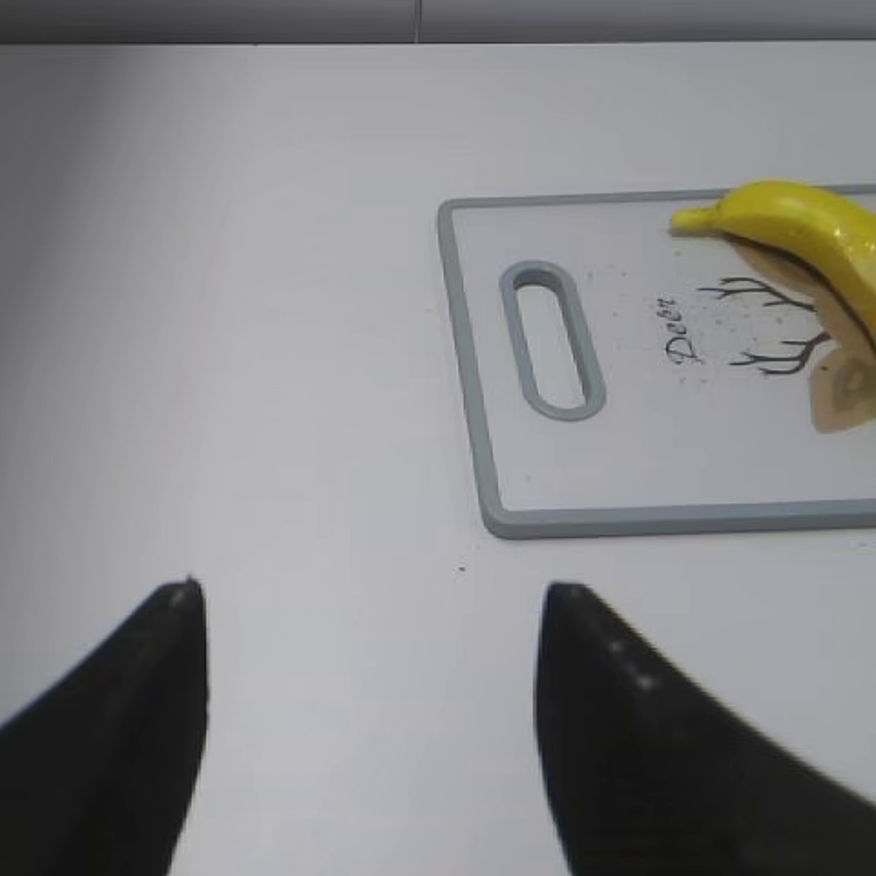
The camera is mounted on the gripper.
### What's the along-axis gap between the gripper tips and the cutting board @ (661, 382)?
To be level with the cutting board @ (661, 382), the gripper must still advance 12.5 inches.

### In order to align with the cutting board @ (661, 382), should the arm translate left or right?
The side of the gripper that the cutting board @ (661, 382) is on is the right.

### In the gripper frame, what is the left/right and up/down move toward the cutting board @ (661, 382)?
The in-plane displacement from the gripper axis to the cutting board @ (661, 382) amounts to 5.7 inches right and 2.7 inches down.

